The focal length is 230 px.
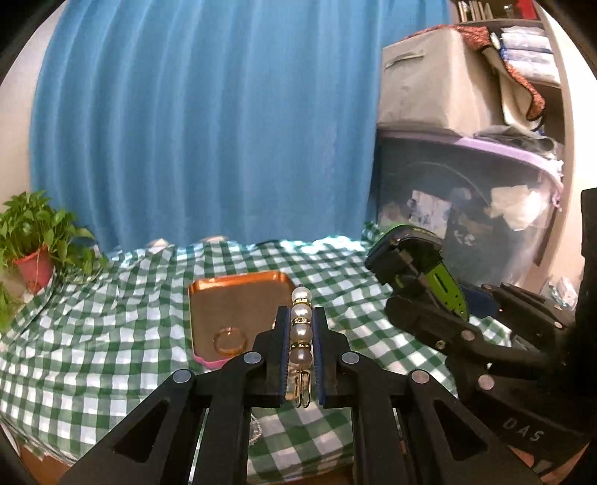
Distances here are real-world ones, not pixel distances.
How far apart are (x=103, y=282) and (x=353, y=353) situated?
0.650 m

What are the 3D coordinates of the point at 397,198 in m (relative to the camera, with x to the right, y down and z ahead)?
(0.342, -0.189, 0.737)

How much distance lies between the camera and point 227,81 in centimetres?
51.2

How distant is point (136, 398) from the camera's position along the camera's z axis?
230mm

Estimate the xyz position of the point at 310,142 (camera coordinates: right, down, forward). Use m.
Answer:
(0.032, -0.327, 0.629)

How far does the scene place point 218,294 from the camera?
51.2 cm

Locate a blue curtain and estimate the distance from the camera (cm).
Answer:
(205,123), 56.0 cm

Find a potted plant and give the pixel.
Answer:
(34,239)

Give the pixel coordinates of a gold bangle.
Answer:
[230, 340]

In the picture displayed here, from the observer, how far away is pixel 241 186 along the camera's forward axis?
63.2 centimetres

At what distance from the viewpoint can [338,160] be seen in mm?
699

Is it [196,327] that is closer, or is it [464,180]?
[196,327]

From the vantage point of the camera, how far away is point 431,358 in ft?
1.181

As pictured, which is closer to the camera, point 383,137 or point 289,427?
point 289,427

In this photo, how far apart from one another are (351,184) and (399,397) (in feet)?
2.459

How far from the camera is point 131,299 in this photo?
42.5 centimetres

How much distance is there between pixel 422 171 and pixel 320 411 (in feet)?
2.190

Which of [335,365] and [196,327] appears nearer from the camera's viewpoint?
[335,365]

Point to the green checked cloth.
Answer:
(93,336)

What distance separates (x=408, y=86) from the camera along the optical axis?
1.554ft

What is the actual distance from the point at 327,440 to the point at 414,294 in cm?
26.2
